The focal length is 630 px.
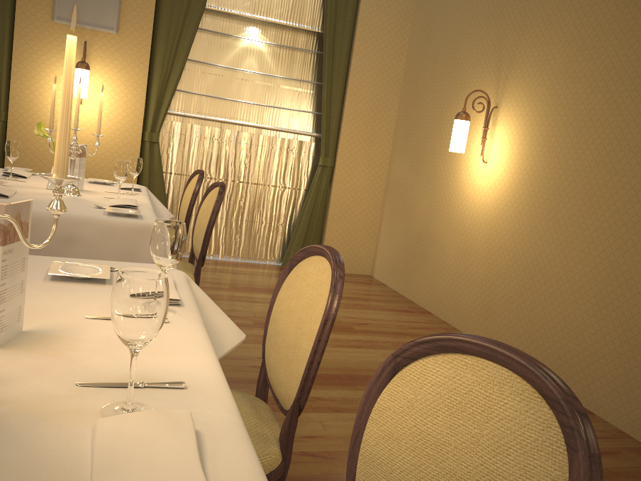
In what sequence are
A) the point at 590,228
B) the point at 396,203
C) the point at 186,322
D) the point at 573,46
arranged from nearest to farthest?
the point at 186,322, the point at 590,228, the point at 573,46, the point at 396,203

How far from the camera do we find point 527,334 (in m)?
4.08

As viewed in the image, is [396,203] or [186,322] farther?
[396,203]

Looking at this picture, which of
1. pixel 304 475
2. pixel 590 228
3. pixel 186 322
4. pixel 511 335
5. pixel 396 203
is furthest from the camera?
pixel 396 203

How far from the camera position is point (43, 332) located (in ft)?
4.24

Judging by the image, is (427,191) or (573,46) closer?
(573,46)

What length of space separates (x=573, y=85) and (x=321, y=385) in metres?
2.38

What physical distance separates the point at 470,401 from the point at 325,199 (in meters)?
5.30

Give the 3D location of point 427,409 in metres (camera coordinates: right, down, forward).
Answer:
(0.17, 0.28, 1.03)

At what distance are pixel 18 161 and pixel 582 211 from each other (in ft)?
14.5

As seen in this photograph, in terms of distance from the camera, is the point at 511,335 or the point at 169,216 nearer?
the point at 511,335

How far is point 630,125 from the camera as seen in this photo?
3441 millimetres

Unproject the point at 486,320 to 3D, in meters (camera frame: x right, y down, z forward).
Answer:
(1.19, 0.57, 4.51)

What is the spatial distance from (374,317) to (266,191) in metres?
1.97

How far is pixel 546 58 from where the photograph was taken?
4163 mm

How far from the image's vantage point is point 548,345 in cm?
388

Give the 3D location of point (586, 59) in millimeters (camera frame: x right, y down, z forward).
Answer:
(1596, -1089, 3811)

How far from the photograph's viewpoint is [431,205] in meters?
5.43

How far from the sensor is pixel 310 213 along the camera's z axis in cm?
619

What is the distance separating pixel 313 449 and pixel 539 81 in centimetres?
292

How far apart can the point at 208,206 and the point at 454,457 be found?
8.48 ft

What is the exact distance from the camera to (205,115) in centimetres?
587

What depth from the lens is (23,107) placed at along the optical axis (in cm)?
523
